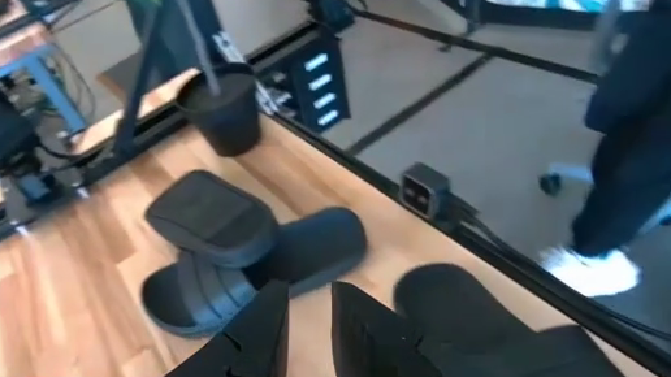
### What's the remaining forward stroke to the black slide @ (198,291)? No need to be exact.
28 centimeters.

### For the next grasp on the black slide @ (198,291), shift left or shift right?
Left.

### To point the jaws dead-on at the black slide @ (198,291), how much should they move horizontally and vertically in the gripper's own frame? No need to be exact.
Left by 9 centimeters; down by 15 centimeters.

